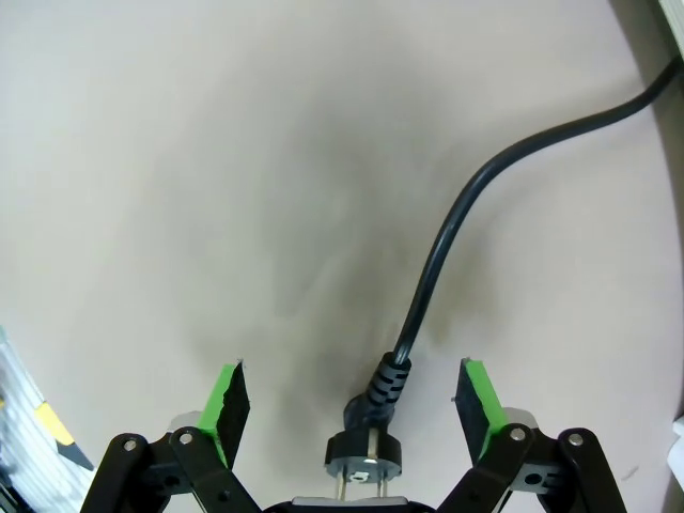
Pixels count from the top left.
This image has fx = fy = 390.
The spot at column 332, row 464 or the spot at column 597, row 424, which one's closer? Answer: spot at column 332, row 464
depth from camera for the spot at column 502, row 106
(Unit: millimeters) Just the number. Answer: 146
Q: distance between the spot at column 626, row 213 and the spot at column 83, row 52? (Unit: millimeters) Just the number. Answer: 284
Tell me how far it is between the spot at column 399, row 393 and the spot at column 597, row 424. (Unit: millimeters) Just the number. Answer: 144
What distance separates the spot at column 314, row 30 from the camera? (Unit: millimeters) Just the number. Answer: 141
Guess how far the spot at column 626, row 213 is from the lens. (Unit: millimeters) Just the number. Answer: 154
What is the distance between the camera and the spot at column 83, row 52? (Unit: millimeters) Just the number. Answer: 142
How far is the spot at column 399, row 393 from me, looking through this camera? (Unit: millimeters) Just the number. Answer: 159
